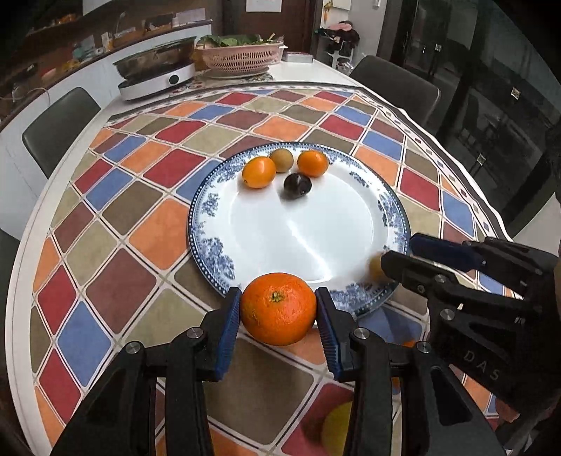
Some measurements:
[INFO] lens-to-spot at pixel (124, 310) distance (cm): 14.6
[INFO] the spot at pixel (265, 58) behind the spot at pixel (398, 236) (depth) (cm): 24.0
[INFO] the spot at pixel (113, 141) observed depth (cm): 29.6
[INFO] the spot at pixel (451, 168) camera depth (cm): 29.7
